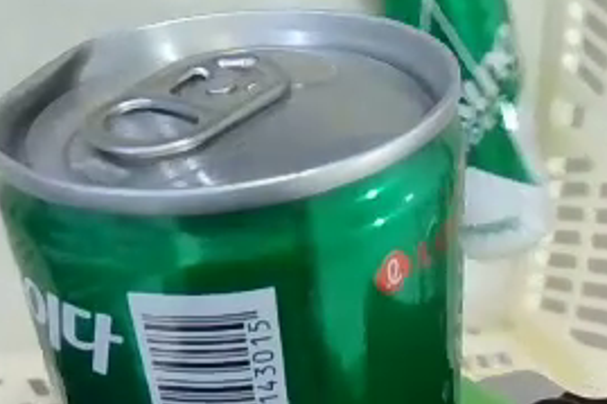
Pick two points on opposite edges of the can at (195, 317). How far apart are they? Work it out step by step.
Physical size ≈ 5.4 cm
Edges: (38, 326), (459, 303)
Size in pixels = √((459 - 38)² + (326 - 303)²) = 422 px
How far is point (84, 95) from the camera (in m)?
0.114
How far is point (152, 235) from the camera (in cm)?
8.5
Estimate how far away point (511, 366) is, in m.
0.358
